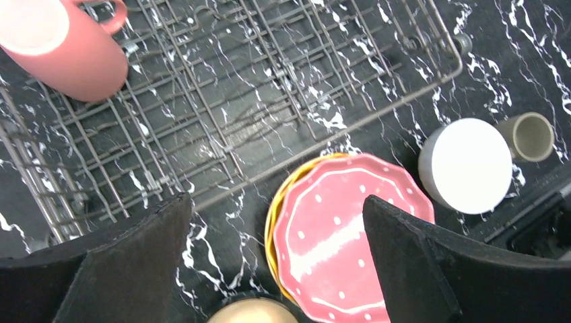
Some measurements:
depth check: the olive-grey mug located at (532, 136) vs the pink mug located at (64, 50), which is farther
The olive-grey mug

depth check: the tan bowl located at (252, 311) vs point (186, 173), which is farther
Point (186, 173)

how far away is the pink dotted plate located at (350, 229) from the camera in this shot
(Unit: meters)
0.342 meters

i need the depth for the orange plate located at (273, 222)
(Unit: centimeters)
32.1 centimeters

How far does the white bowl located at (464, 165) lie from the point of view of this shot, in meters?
0.357 meters

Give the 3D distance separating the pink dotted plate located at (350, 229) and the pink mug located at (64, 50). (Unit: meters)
0.331 meters

